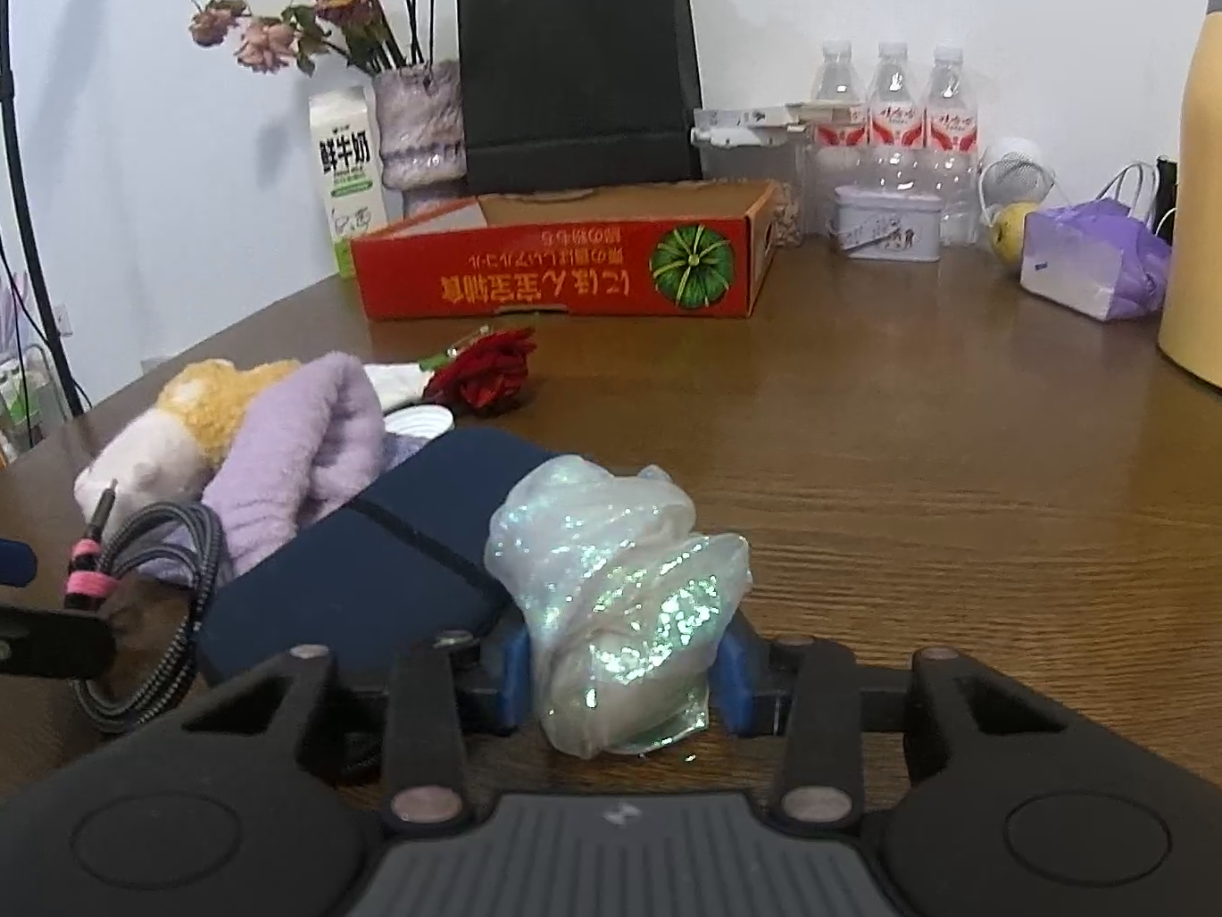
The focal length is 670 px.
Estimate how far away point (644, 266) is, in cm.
44.5
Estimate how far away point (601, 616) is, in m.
0.117
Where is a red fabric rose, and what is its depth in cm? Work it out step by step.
Location: (486, 375)
Opposite edges: (469, 408), (490, 333)
Span in the image = √((490 − 469)² + (408 − 333)²) = 78 px
Real span ≈ 4.0 cm
Depth = focal length × real span / span in the image = 670 × 4.0 / 78 = 34.4 cm
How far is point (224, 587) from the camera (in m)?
0.162
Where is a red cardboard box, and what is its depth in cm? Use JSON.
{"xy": [650, 250], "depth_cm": 43.7}
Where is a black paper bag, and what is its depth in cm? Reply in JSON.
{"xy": [576, 61], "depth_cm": 59.9}
